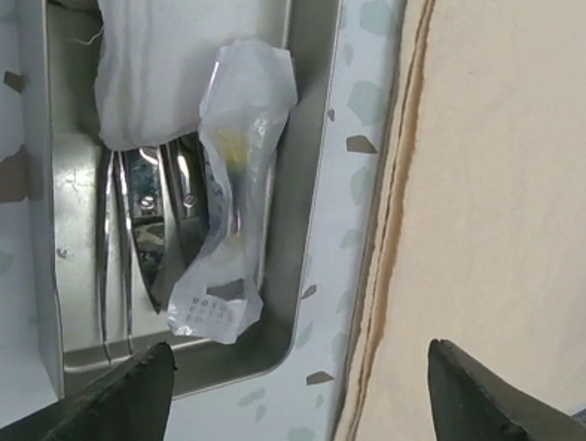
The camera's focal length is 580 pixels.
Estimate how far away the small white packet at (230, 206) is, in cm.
20.8
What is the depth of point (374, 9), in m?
0.223
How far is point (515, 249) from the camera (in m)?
0.342
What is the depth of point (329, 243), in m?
0.259
